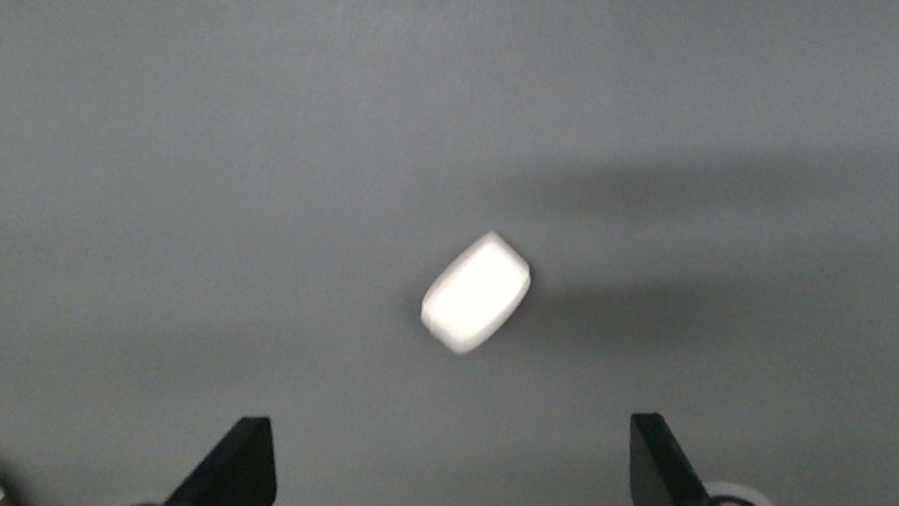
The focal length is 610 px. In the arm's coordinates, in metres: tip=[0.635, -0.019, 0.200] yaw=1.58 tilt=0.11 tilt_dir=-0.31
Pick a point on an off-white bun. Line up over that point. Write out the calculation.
Off-white bun: pixel (477, 291)
Where the gripper would land: (485, 270)
Gap right in the picture ≈ -0.005 m
Gap up in the picture ≈ -0.012 m
Picture right, in the arm's axes = (cos(yaw), sin(yaw)) = (cos(1.58), sin(1.58)) = (-0.009, 1.000)
Picture up, in the arm's axes = (-sin(yaw), cos(yaw)) = (-1.000, -0.009)
Move = gap right × picture right + gap up × picture up = -0.005 × (-0.009, 1.000) + (-0.012) × (-1.000, -0.009) = (0.012, -0.005) m
Target = tip + move = (0.635, -0.019) + (0.012, -0.005) = (0.647, -0.024) m
Length of the move = √(0.012² + (-0.005)²) = 0.013 m
Already lined up (within 0.02 m)? 0.013 < 0.02, so yes
